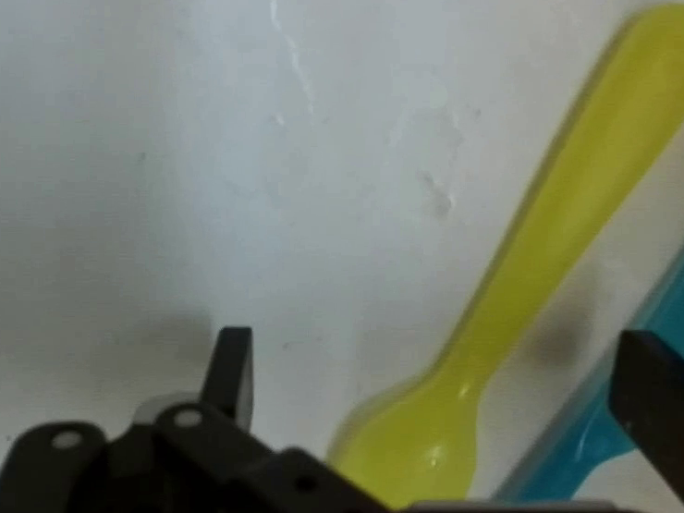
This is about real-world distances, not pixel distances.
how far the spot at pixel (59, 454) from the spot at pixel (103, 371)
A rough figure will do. 3 in
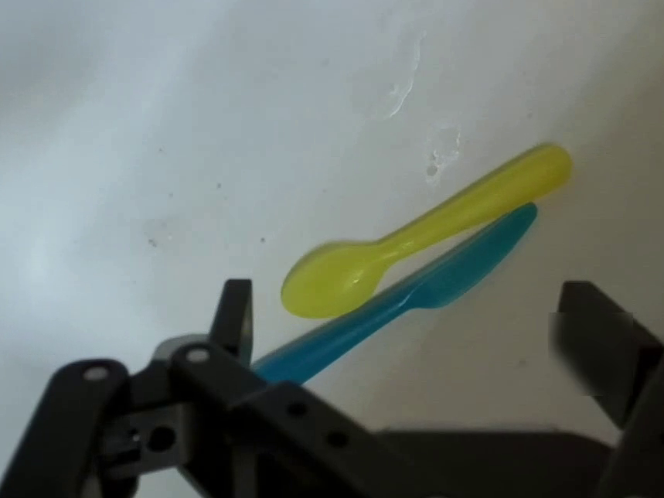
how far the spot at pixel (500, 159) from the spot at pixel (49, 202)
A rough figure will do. 8 in
